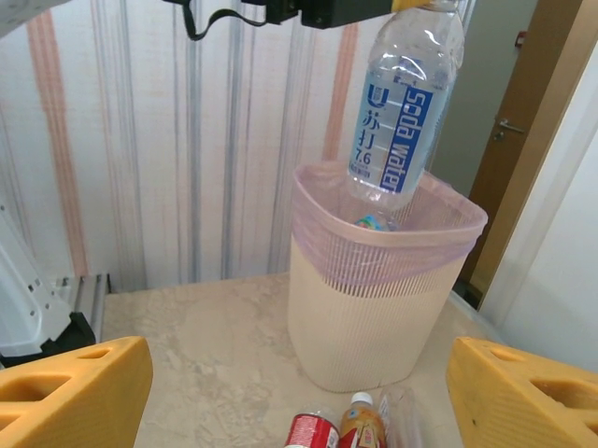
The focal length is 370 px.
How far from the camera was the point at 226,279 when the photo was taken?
2.641 ft

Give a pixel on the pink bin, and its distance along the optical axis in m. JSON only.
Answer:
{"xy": [374, 318], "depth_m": 0.500}

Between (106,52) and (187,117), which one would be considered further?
(187,117)

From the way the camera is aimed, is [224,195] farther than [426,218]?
Yes

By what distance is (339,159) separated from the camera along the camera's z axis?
846 mm

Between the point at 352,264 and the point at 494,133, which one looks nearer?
the point at 352,264

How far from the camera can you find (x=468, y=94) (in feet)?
7.732

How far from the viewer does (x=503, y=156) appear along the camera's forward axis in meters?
1.961

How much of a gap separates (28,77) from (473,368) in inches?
28.75

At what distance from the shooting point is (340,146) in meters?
0.831

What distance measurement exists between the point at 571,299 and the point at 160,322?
2.506ft

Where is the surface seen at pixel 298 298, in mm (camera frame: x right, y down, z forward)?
(3, 120, 577)

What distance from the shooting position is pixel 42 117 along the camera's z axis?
0.608 meters

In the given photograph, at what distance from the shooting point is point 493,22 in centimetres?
217.1

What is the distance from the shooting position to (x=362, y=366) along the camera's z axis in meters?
0.553

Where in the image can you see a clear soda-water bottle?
(406,104)

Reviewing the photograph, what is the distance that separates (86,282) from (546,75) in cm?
206.6

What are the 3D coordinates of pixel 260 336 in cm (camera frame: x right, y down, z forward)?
(-6.6, 20.6, 66.1)

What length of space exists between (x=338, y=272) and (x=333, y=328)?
99mm
